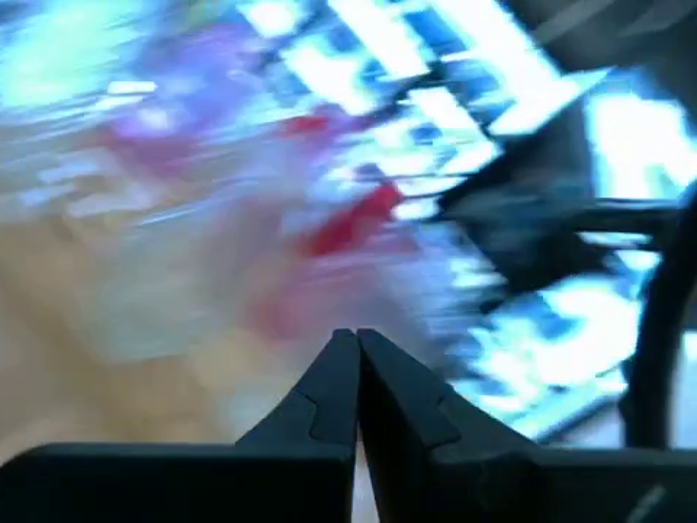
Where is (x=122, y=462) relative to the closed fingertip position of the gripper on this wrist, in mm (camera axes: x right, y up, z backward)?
(-17, 5, 77)

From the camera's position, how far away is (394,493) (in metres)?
0.07

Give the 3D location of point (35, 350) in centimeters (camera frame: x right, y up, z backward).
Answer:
(-24.3, -6.9, -34.2)

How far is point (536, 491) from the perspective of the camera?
0.125 ft

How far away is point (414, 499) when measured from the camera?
2.59 inches

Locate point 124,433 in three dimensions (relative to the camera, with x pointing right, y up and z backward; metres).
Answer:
(-0.180, -0.138, -0.359)

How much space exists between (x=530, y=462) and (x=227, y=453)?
2.4cm

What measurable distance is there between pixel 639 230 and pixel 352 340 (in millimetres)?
617

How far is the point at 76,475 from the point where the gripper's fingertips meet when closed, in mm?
80

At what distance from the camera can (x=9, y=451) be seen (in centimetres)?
28.2

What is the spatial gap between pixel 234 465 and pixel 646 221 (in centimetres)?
67.5

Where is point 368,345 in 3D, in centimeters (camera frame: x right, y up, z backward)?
(0.4, -1.7, -9.6)

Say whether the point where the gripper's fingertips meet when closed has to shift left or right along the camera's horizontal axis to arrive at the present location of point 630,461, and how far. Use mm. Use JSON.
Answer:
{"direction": "right", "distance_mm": 21}

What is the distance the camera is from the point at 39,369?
13.21 inches

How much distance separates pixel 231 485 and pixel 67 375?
39.0 centimetres

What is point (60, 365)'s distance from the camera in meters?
0.35

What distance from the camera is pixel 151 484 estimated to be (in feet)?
0.11

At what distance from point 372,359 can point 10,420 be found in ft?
1.06

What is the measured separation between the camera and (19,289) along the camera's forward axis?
0.37 meters

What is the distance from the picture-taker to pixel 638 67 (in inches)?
89.63

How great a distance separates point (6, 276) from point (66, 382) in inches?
4.10
